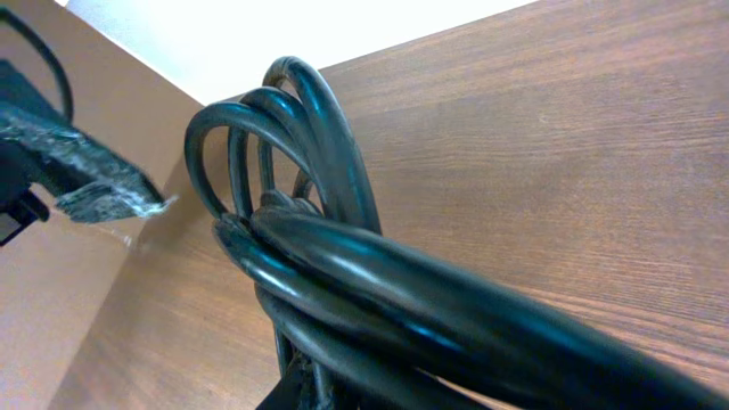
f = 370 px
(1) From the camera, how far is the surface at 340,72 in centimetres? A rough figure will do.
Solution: about 70 centimeters
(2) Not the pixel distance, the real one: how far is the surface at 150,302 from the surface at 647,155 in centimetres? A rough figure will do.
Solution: about 82 centimeters
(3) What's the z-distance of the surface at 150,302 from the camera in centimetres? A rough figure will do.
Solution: about 73 centimeters
